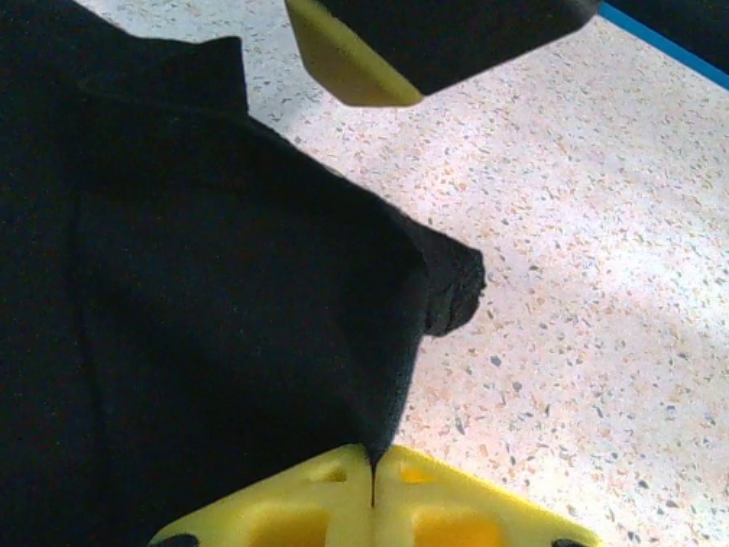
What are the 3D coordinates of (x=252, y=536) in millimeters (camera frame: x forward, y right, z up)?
(68, -14, -32)

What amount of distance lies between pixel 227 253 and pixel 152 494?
6.6 cm

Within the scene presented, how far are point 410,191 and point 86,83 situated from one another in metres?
0.118

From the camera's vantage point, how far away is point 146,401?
131mm

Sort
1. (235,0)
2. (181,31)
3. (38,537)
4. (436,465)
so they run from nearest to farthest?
(436,465) < (38,537) < (181,31) < (235,0)

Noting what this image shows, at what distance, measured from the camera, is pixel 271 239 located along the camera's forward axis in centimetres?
16.8

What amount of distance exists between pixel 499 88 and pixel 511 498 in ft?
0.841

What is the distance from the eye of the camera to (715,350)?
0.722 ft

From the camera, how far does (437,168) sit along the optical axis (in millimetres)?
232

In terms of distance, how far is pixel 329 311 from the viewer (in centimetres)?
15.2

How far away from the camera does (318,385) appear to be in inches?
5.19

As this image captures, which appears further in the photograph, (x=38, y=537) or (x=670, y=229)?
(x=670, y=229)

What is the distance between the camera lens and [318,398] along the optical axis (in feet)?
0.424

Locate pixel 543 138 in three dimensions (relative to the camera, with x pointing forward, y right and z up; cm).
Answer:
(27.5, 8.7, 6.6)

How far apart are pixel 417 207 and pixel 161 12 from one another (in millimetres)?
137

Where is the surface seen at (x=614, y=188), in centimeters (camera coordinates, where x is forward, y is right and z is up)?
(26.8, 12.0, 4.1)

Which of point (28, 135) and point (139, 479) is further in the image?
point (28, 135)

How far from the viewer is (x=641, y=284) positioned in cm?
23.0

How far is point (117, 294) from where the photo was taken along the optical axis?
14.2 cm

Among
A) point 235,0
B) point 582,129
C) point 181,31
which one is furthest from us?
point 582,129

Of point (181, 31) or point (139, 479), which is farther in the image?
point (181, 31)

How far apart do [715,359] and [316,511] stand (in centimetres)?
20.5

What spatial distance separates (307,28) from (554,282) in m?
0.143
